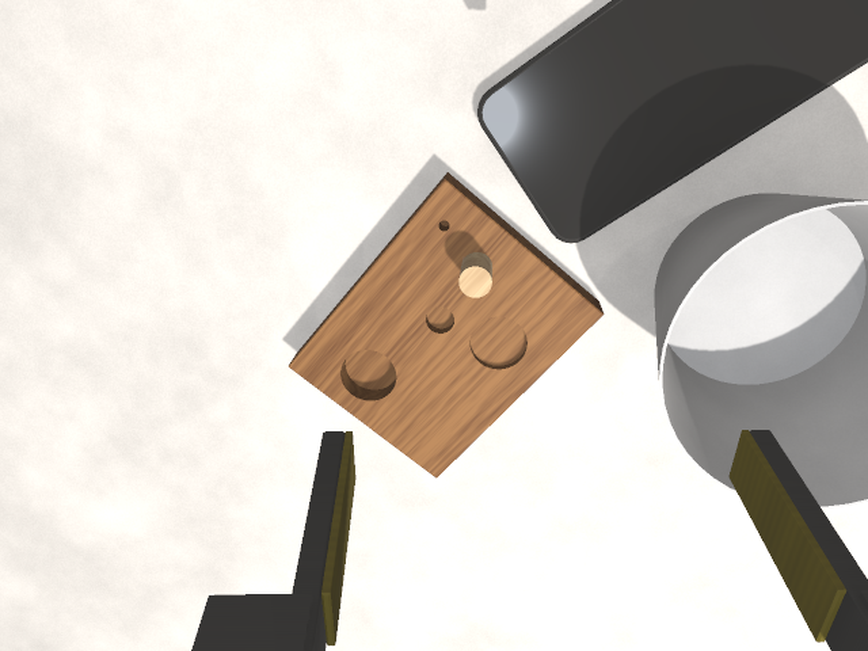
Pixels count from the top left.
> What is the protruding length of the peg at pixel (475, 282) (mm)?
19
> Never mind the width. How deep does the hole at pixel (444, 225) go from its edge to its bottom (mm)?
8
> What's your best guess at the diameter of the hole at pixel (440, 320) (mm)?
12
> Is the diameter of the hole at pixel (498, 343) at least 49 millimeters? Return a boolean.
False
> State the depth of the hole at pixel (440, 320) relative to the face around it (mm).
5
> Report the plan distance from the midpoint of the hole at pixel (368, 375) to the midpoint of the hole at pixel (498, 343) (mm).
58
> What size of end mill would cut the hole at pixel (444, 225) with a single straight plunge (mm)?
4
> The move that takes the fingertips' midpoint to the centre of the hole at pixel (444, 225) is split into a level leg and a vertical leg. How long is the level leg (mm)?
31
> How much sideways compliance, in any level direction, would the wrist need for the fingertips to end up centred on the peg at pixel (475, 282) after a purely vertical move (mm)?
22
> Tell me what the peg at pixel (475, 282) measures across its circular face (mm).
12
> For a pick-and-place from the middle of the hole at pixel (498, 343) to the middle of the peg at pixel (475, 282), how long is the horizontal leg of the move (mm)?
34
